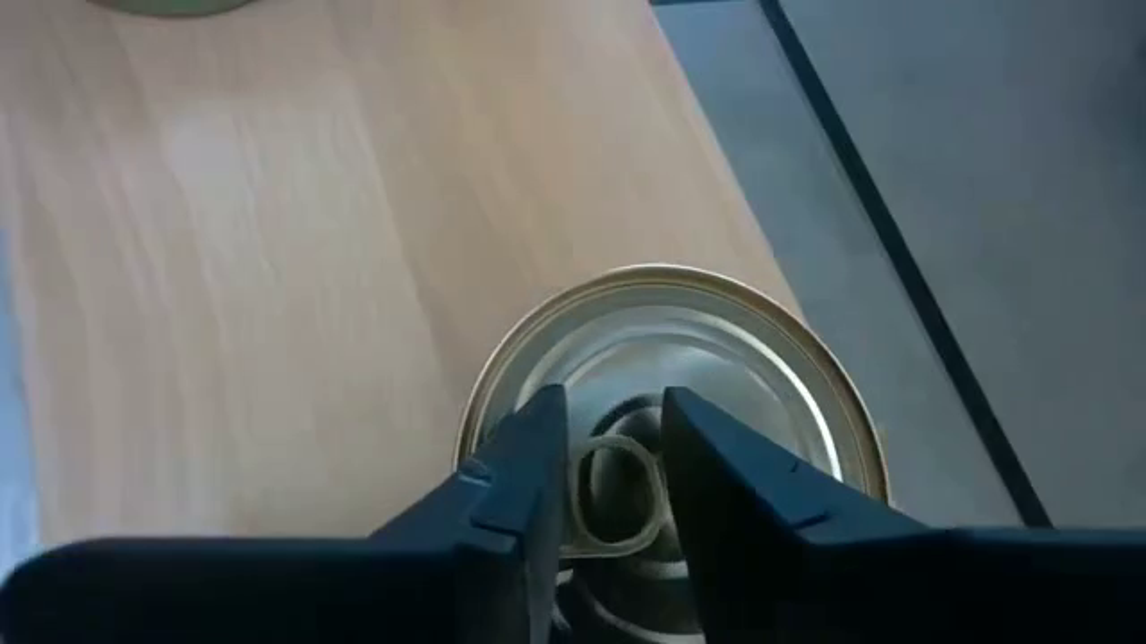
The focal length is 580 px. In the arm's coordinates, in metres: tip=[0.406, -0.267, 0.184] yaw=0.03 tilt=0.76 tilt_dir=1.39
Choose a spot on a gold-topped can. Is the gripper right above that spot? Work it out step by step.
Gold-topped can: at (752, 367)
Where the gripper would land: (591, 447)
Error right in the picture ~ 0.023 m
Error up in the picture ~ 0.009 m
Picture right, in the arm's axes = (cos(yaw), sin(yaw)) = (cos(0.03), sin(0.03)) = (1.000, 0.030)
Picture up, in the arm's axes = (-sin(yaw), cos(yaw)) = (-0.030, 1.000)
Move = error right * picture right + error up * picture up = 0.023 * (1.000, 0.030) + 0.009 * (-0.030, 1.000) = (0.023, 0.010) m
Goal = tip + move = (0.406, -0.267) + (0.023, 0.010) = (0.429, -0.257) m
Length of the move = sqrt(0.023**2 + 0.010**2) = 0.025 m
Lined up (within 0.02 m)? 0.025 >= 0.02, so no
